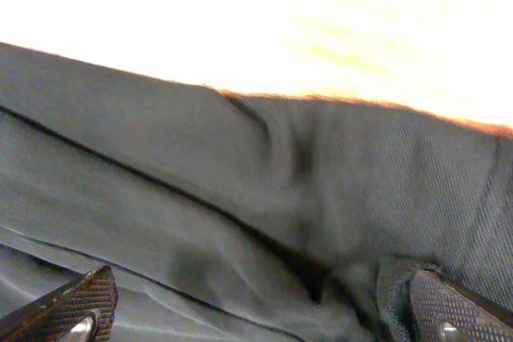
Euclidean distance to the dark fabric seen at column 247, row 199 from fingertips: 3.9 cm.
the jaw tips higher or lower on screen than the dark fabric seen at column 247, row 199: Lower.
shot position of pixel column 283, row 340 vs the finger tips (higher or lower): Lower.
